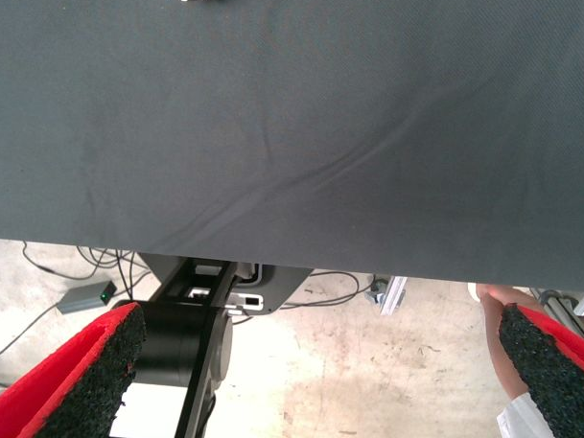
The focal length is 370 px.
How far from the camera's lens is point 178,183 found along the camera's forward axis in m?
0.241

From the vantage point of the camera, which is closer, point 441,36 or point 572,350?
point 572,350

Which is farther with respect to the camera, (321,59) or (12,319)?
(12,319)

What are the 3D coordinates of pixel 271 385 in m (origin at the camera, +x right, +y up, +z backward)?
(-0.105, -0.868, -1.890)

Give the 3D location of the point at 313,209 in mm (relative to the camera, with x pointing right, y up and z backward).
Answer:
(14, 6, -246)

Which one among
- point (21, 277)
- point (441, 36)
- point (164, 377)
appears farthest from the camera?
point (21, 277)

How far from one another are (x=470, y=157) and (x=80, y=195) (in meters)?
0.253

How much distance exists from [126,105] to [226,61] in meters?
0.066

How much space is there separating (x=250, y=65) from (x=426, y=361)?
1.835 meters

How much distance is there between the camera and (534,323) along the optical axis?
0.279ft

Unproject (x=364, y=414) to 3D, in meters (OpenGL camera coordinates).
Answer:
(0.403, -1.082, -2.000)

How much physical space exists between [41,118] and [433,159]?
23.8cm

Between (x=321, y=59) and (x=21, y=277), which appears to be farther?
(x=21, y=277)

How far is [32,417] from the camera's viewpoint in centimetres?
6.1

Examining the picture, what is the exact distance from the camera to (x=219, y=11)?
7.43 inches

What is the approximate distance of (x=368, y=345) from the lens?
1691mm

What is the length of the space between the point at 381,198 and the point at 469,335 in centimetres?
165.8

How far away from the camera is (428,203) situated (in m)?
0.240

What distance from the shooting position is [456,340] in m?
1.645

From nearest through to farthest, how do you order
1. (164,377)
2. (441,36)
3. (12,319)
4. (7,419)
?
(7,419), (441,36), (164,377), (12,319)

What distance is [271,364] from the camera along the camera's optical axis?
5.897 ft

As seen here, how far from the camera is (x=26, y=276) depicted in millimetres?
1576

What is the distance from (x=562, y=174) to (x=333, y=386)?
73.79 inches
